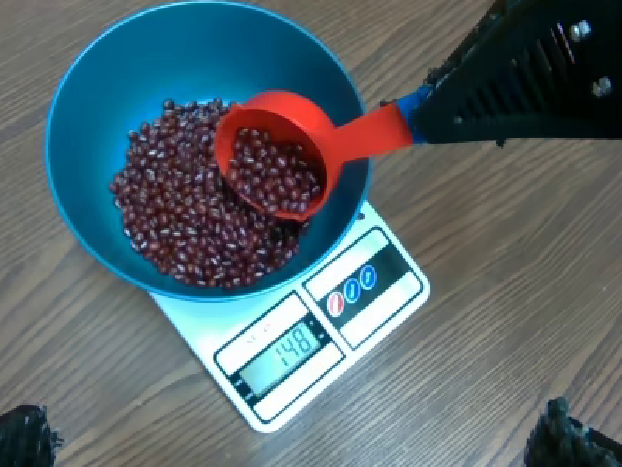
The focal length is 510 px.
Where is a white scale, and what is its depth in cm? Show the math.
Location: (281, 340)
Edge pixels: (206, 369), (389, 230)
Apparent size = √((389 - 206)² + (369 - 230)²) = 230 px
Real size ≈ 15.2 cm
Depth = focal length × real size / apparent size = 510 × 15.2 / 230 = 33.7 cm
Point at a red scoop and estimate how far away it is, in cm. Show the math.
Location: (284, 114)
Edge pixels: (275, 92), (338, 180)
Apparent size = √((338 - 275)² + (180 - 92)²) = 108 px
Real size ≈ 4.8 cm
Depth = focal length × real size / apparent size = 510 × 4.8 / 108 = 22.7 cm
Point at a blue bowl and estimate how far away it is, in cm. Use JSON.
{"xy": [197, 48], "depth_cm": 30.2}
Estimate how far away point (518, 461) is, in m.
0.341
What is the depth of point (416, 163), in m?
0.384
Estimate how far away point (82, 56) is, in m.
0.259
